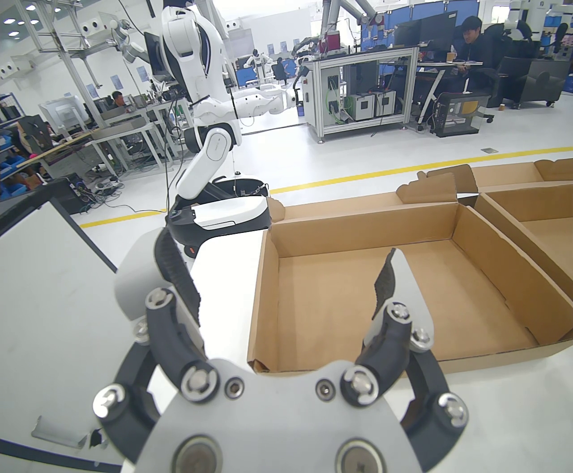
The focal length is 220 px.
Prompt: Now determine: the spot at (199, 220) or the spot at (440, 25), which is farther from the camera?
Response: the spot at (440, 25)

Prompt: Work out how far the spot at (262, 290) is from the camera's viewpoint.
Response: approximately 0.26 m

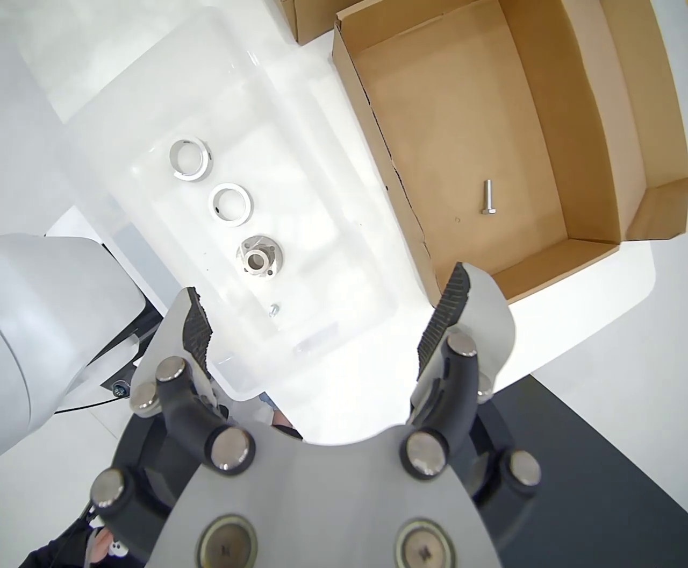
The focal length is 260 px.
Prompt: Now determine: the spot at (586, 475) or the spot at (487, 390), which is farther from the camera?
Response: the spot at (586, 475)

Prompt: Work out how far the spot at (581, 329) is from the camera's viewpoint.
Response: approximately 0.35 m

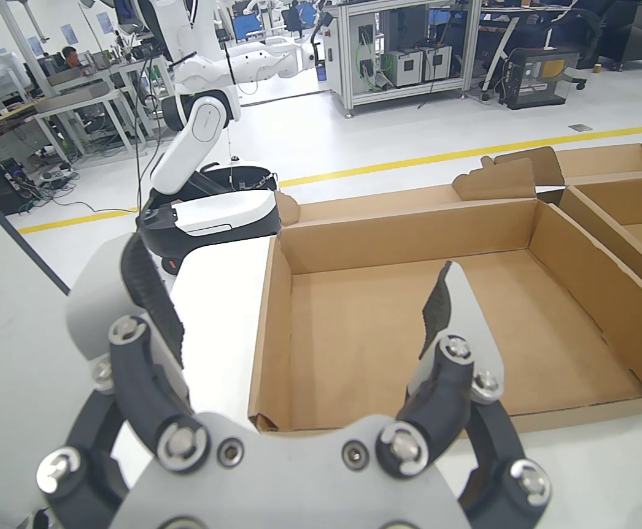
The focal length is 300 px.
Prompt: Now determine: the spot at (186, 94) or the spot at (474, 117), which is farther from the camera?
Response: the spot at (474, 117)

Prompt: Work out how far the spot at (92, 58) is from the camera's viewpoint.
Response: approximately 2.76 m

